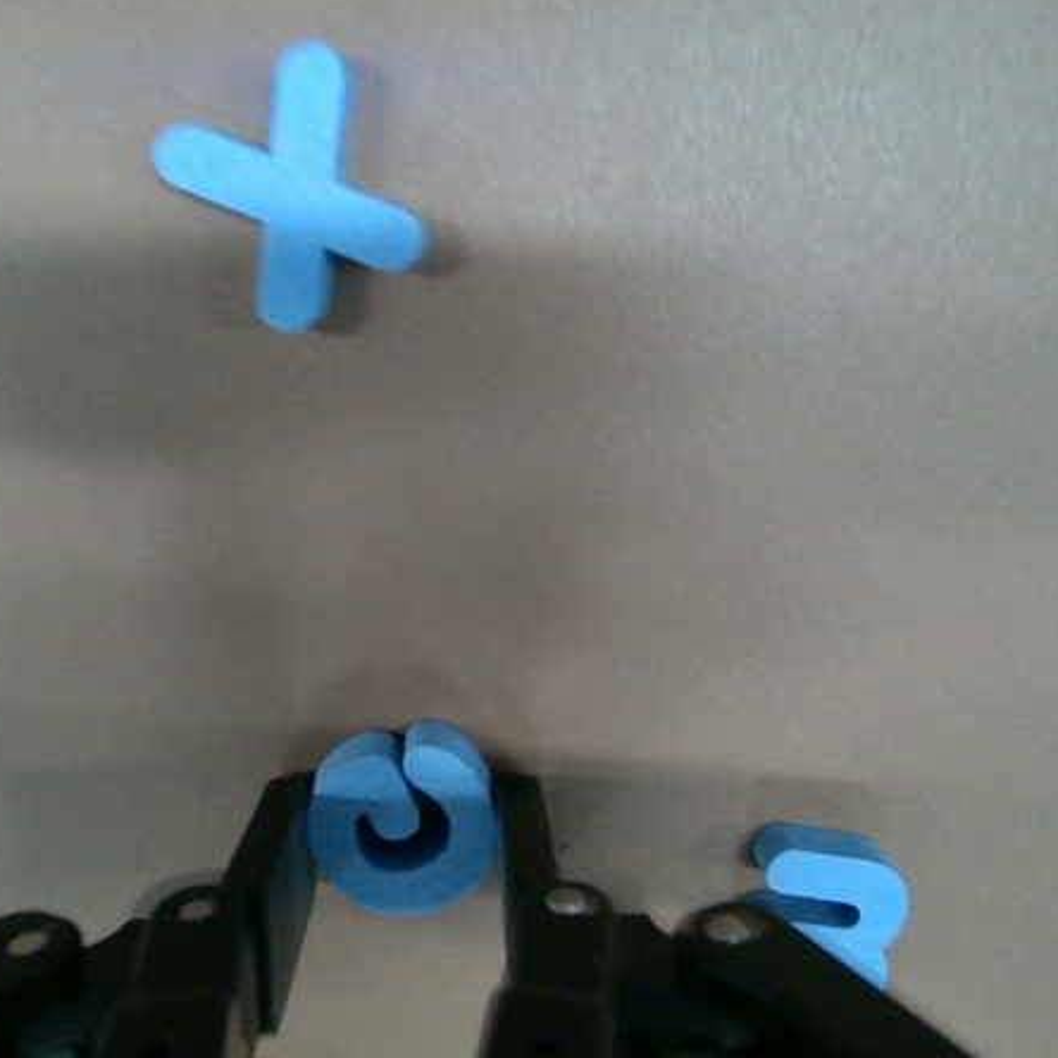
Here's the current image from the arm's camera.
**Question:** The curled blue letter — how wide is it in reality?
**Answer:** 1.2 inches

